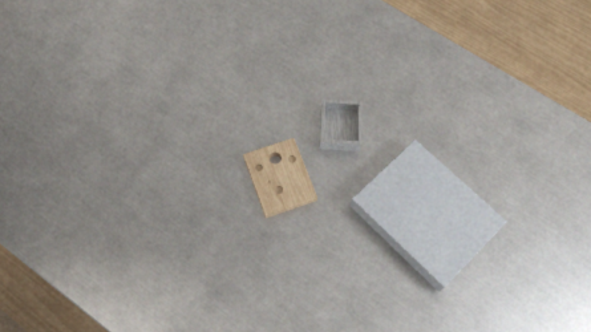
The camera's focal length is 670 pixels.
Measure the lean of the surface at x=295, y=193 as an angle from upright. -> 90 degrees.
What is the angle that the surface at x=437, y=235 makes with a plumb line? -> 90 degrees.
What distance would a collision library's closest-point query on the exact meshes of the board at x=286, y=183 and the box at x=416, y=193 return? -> 2.0 inches.
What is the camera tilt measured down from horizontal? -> 69 degrees.
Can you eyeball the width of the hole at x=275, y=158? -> 0.8 inches.
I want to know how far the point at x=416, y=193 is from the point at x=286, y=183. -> 8.0 inches.
